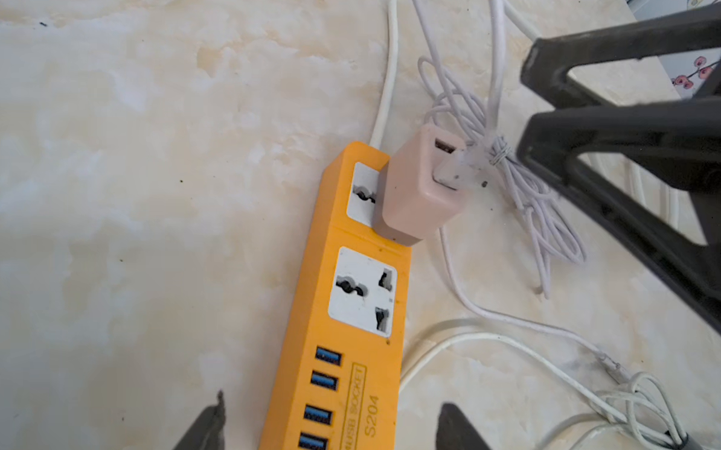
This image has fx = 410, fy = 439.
Prompt: What is the depth value of pixel x=73, y=27? (in inches) Digits only.
Response: 8.0

Prompt: Looking at this photo, would you say pixel x=185, y=85 is nearer to the camera than the pink adapter seen at x=412, y=187?
Response: no

Prompt: Quick sanity check: the orange power strip seen at x=336, y=348 more than 3 in out from the camera?
Response: yes

Prompt: Tell me: pixel x=86, y=411 or pixel x=137, y=161, which is nearer the camera?
Response: pixel x=86, y=411

Prompt: What's the as-the-crow-flies distance from the pink adapter seen at x=412, y=187 to the orange power strip seen at x=336, y=348? (in inches) Digits only.
Response: 2.9

Prompt: So how far away from us is pixel x=592, y=282 in this picture? (in inches) Digits only.
Response: 13.2

Prompt: Give me the range from the camera to pixel x=200, y=146. (in inches) Digits only.
Response: 8.5

Prompt: dist pixel x=200, y=146 to pixel x=86, y=411? (in inches) Digits only.
Response: 4.9

